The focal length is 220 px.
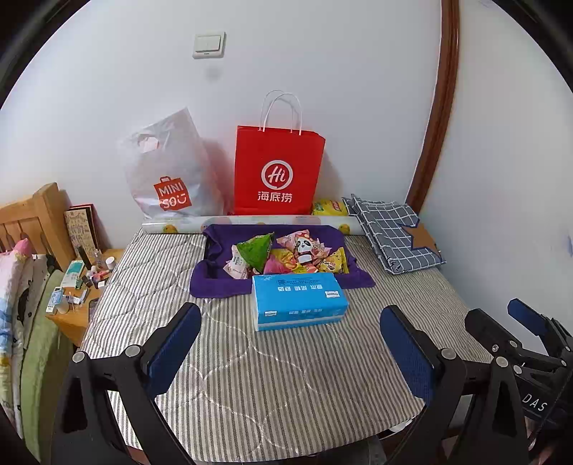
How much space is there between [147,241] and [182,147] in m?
0.260

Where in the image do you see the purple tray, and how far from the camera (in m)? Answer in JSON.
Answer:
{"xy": [214, 282], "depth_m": 0.385}

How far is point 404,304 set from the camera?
446 millimetres

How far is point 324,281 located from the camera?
15.39 inches

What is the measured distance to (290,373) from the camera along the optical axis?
0.961 ft

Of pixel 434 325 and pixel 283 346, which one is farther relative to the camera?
pixel 434 325

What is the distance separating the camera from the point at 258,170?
554mm

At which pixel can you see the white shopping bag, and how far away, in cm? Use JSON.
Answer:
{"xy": [168, 171], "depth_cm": 45.7}

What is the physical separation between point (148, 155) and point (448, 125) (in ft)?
3.134

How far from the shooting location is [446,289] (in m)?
0.506

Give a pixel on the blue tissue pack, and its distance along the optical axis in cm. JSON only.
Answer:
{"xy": [299, 302], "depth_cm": 34.4}

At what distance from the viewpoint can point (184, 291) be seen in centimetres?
39.4

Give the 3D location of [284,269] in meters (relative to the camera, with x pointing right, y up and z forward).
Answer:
(-0.012, -0.051, 0.433)

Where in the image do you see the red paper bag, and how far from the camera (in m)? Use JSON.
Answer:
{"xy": [277, 171], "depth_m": 0.566}

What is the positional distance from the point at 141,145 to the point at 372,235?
0.655 metres

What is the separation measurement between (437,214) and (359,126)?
0.438 metres

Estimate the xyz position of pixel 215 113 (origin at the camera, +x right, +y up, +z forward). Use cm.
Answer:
(-21.4, 36.9, 52.1)

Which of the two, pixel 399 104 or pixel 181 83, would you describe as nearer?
pixel 181 83

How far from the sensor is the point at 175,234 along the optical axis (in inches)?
21.35

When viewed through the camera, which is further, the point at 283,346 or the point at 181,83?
the point at 181,83

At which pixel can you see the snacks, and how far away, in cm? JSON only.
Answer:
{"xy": [290, 256], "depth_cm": 45.9}

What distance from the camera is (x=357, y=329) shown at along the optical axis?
37.7cm
